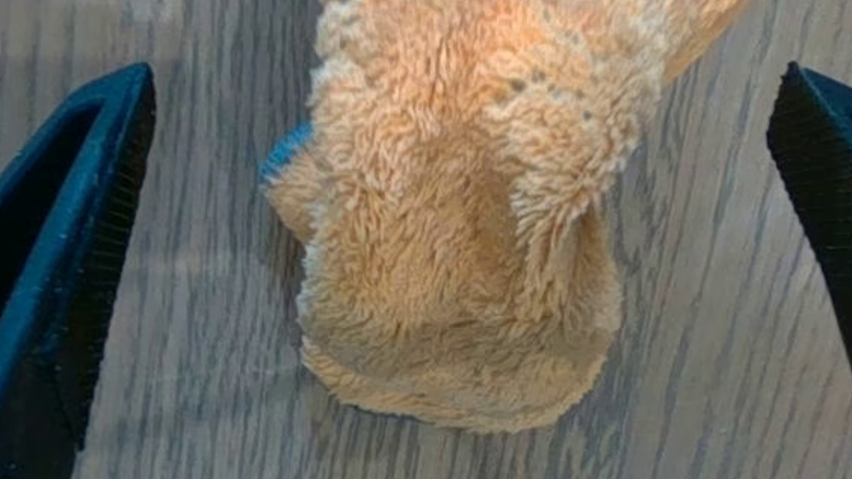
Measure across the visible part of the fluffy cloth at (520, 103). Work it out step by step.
Real span ~ 6.1 cm
Endpoints: (317, 22), (633, 149)
Apparent span = sqrt((633 - 317)**2 + (149 - 22)**2) = 341 px
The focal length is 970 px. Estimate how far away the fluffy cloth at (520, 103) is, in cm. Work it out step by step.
Distance = focal length * real span / apparent span = 970 * 6.1 / 341 = 17.4 cm
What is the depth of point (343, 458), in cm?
25.8
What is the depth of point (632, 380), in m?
0.276
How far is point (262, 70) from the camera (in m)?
0.233
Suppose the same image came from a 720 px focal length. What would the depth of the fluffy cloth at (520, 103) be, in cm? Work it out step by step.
Distance = focal length * real span / apparent span = 720 * 6.1 / 341 = 12.9 cm
